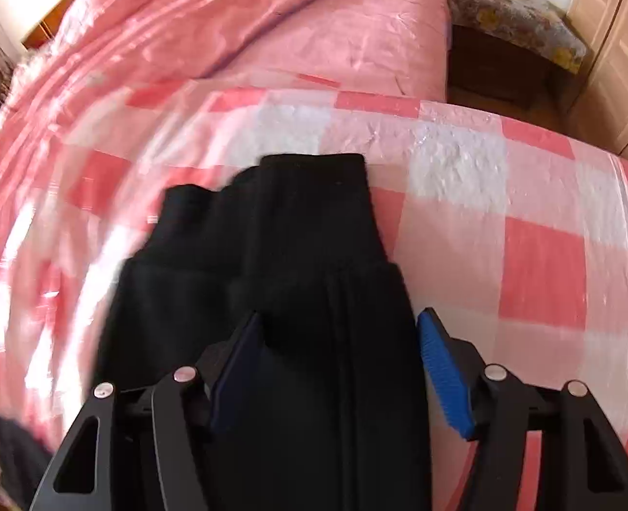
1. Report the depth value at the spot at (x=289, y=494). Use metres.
0.100 metres.
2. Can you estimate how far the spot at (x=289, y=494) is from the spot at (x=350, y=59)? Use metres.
0.459 metres.
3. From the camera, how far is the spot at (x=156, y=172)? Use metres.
0.200 metres.
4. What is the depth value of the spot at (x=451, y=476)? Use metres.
0.097 metres.
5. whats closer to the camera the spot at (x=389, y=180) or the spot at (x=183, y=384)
The spot at (x=183, y=384).
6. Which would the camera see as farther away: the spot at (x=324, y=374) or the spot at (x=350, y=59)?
The spot at (x=350, y=59).
